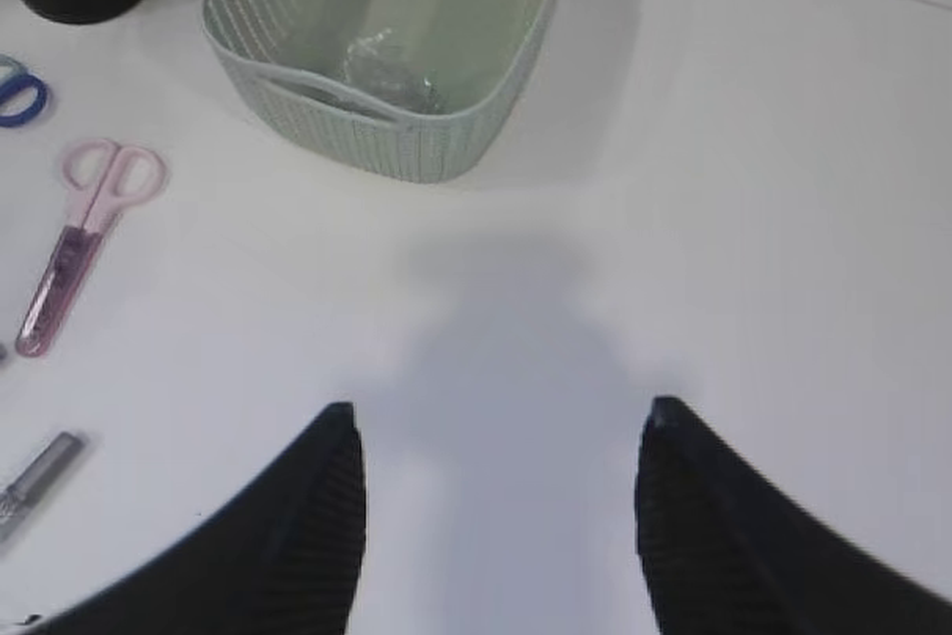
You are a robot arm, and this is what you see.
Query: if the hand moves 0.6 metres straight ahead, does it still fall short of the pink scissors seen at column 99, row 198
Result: no
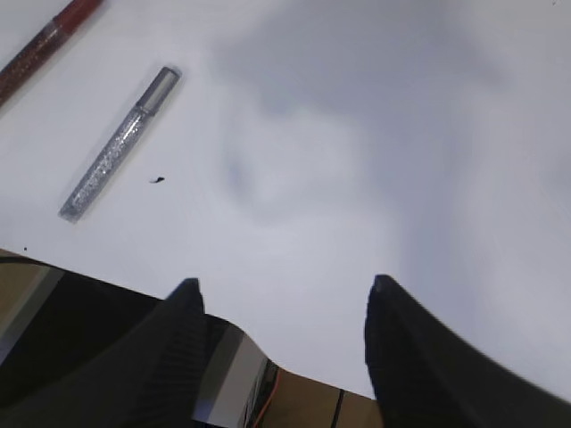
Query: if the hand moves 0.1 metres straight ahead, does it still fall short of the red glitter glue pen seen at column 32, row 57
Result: yes
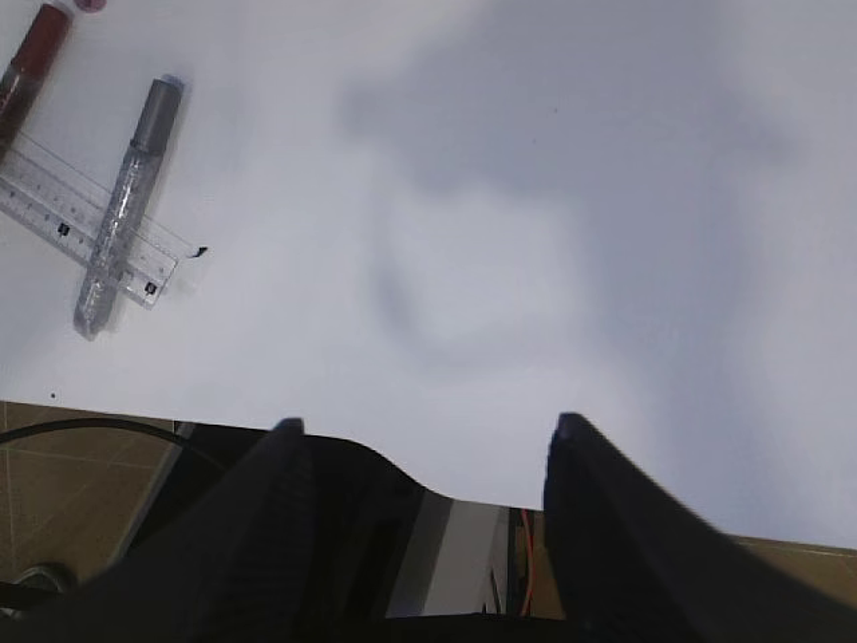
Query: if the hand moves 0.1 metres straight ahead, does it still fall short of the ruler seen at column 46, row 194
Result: yes
